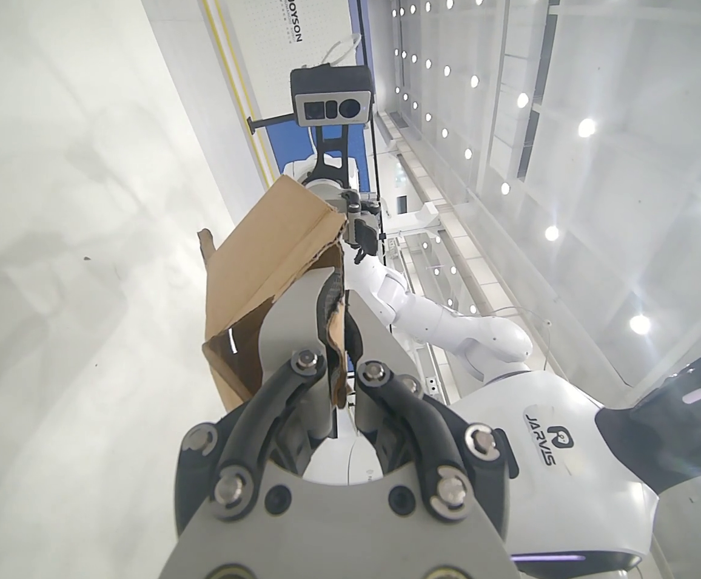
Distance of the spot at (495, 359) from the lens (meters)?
I'd say 0.581 meters.
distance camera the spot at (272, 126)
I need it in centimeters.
Approximately 275.7 centimeters.
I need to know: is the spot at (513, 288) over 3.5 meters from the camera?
Yep
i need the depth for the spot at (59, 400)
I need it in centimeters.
22.2 centimeters or so.
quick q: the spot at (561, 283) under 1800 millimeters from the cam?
Nope
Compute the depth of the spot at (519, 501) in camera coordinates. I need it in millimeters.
Approximately 371 millimeters.
